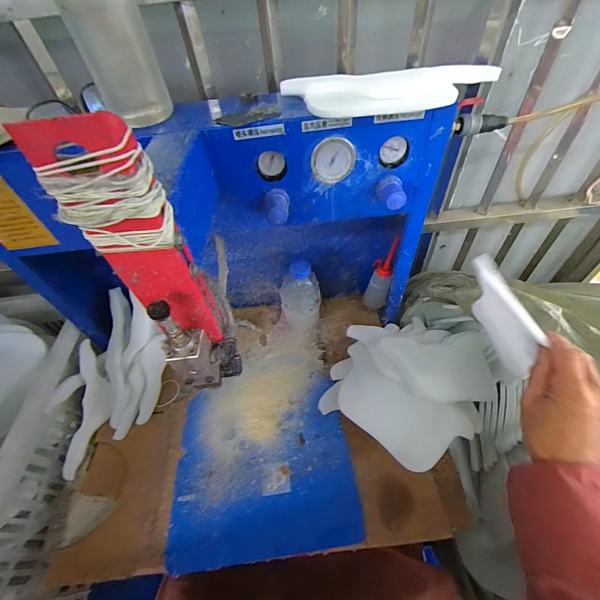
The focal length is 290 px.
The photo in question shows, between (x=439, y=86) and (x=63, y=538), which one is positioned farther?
(x=63, y=538)

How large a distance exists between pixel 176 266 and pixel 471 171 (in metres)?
0.62

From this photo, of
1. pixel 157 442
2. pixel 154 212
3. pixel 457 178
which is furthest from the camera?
pixel 457 178

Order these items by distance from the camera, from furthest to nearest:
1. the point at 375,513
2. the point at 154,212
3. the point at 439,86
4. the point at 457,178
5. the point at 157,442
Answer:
the point at 457,178 → the point at 157,442 → the point at 375,513 → the point at 439,86 → the point at 154,212

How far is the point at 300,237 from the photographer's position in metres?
0.60

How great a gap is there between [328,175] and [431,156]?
0.461ft

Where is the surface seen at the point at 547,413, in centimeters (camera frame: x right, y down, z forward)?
(24.5, 11.3, 28.9)

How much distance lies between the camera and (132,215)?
20.4cm

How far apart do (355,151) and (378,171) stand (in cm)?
4.7

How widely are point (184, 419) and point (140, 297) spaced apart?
0.38m

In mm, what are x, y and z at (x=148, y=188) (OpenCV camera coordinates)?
(-105, -78, 203)

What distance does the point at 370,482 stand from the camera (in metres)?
0.47

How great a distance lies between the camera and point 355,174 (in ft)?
1.32

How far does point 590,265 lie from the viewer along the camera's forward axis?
75.9cm

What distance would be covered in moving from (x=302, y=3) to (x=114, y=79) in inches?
13.08

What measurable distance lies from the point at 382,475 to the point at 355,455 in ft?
0.17

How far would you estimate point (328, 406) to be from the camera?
555 millimetres

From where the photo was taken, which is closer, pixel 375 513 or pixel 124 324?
pixel 375 513

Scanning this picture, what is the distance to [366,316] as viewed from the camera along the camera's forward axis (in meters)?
0.70

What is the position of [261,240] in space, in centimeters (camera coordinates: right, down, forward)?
(-8.1, -12.5, 61.1)

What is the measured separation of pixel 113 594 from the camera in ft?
2.20

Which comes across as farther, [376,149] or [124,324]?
[124,324]

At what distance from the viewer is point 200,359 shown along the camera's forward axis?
0.30 metres
